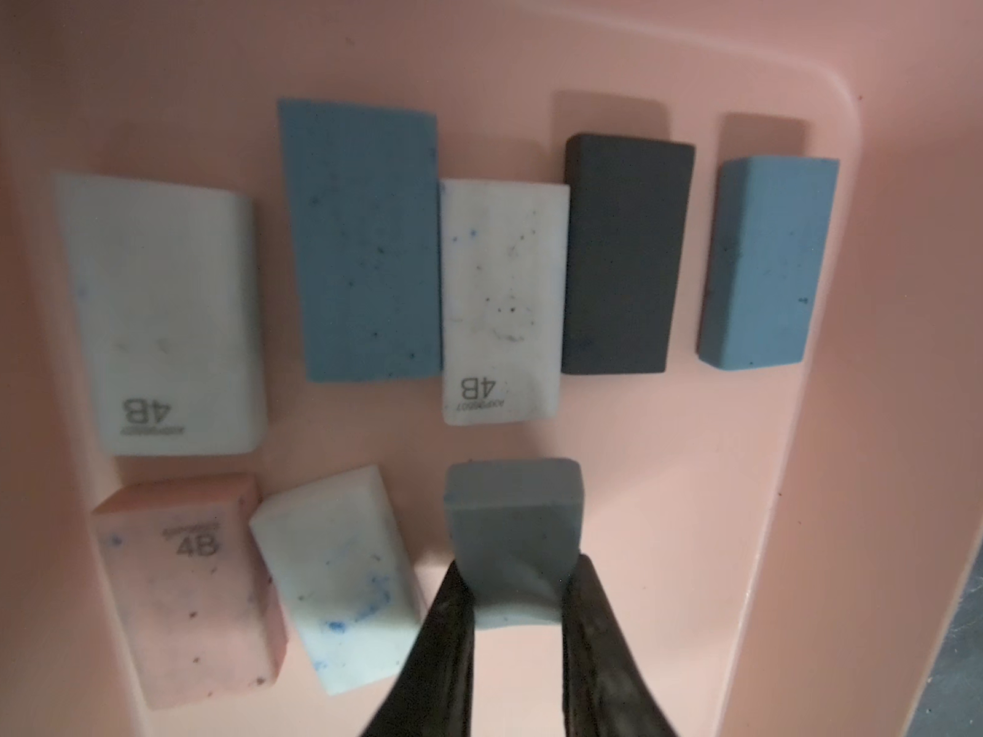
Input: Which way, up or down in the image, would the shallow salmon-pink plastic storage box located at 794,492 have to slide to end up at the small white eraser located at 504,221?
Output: up
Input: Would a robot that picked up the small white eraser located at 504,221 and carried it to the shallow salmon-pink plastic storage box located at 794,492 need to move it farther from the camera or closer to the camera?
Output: farther
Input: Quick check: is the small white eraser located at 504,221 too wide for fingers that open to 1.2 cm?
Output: Yes.
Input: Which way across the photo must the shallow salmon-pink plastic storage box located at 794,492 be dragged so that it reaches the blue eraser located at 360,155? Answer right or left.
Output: left
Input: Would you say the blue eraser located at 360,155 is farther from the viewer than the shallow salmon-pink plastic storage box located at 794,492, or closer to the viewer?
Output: closer
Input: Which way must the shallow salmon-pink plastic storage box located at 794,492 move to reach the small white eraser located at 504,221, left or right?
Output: left
